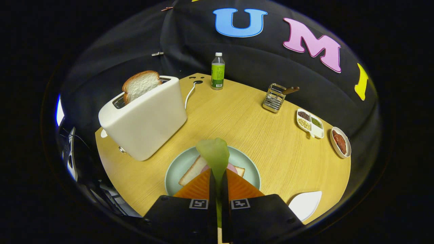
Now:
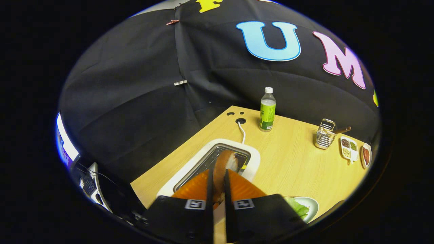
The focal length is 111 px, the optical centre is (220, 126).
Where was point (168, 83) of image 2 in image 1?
[147, 54]
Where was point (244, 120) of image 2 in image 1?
[201, 82]
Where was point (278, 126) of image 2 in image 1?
[230, 88]
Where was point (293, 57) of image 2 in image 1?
[253, 34]
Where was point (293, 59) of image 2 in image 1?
[253, 36]
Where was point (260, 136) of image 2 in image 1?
[209, 92]
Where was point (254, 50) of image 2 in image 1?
[220, 29]
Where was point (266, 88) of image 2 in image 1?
[217, 53]
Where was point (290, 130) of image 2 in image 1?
[239, 92]
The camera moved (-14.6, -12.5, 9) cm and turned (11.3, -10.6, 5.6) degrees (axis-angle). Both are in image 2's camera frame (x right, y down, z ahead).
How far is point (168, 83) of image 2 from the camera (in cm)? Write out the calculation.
In image 1: (147, 54)
Lens distortion: too large to triangulate
Estimated depth ≈ 66.0 cm
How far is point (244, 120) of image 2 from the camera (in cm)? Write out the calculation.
In image 1: (201, 82)
Lens distortion: too large to triangulate
Estimated depth ≈ 56.7 cm
